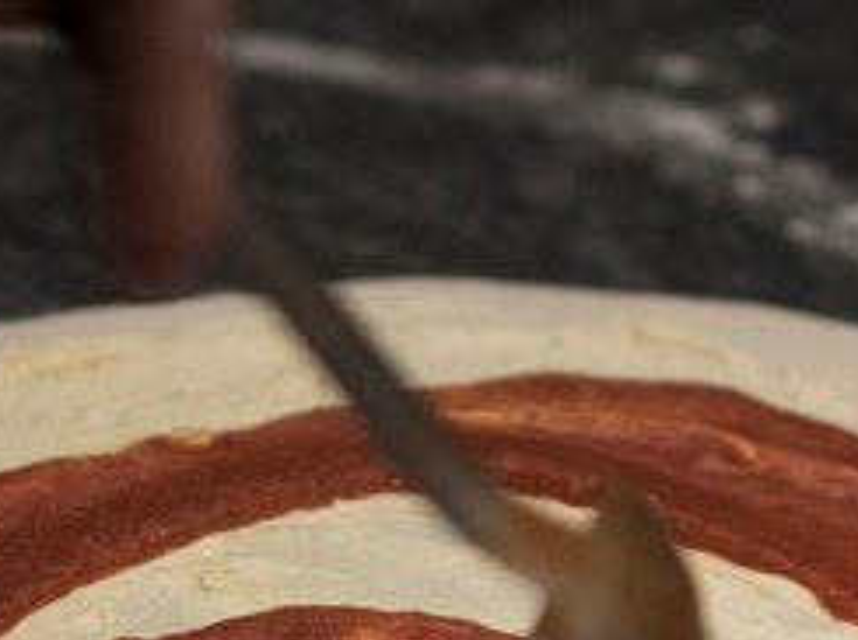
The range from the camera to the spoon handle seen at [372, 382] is six hundred seventy-seven millimetres.
